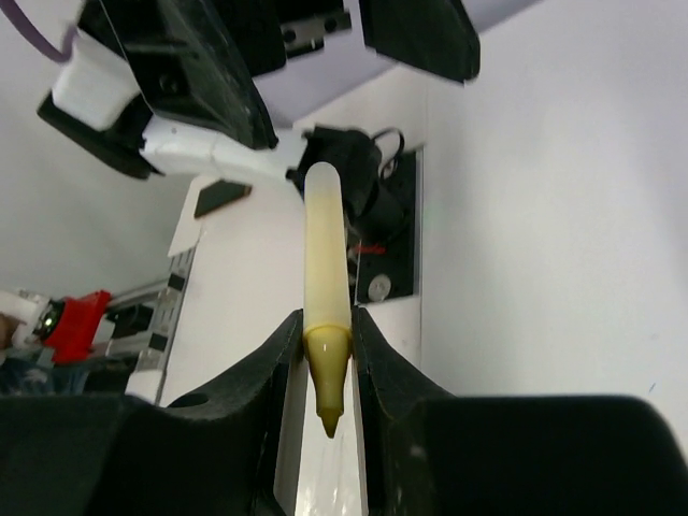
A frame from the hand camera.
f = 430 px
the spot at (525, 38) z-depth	50.8 centimetres
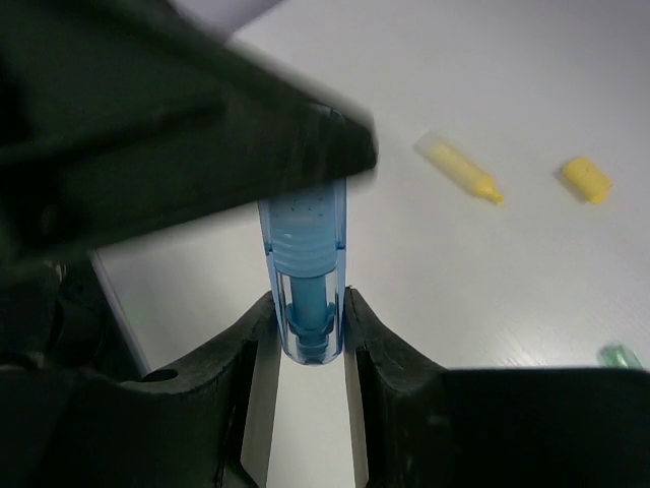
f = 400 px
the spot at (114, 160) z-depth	8.9 centimetres
